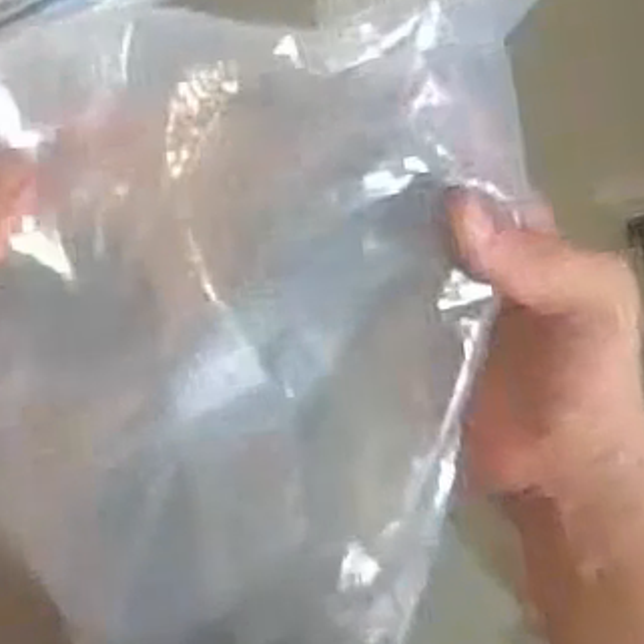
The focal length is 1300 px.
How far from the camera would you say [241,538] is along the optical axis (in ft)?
1.449

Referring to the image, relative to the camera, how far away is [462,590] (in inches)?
20.08

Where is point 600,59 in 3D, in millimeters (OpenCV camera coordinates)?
(133, -126, 631)

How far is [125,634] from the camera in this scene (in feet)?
1.473

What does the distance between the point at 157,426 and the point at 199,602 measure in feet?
0.201

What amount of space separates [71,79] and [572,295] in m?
0.164

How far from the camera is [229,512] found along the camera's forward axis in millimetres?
439

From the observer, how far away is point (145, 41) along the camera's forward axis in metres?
0.395

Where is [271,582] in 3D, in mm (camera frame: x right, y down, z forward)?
(-18, 85, 445)

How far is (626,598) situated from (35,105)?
23.5cm

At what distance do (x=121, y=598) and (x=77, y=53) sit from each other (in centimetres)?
18.5

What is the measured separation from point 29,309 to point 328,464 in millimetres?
111

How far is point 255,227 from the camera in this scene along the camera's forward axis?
1.353 ft

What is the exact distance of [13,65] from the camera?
37.9 cm

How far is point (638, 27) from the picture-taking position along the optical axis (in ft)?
2.053

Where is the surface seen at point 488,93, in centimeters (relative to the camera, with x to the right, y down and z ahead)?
(5.4, -7.4, 42.3)

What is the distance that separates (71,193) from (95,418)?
0.259 feet

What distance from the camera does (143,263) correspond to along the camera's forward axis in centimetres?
41.3
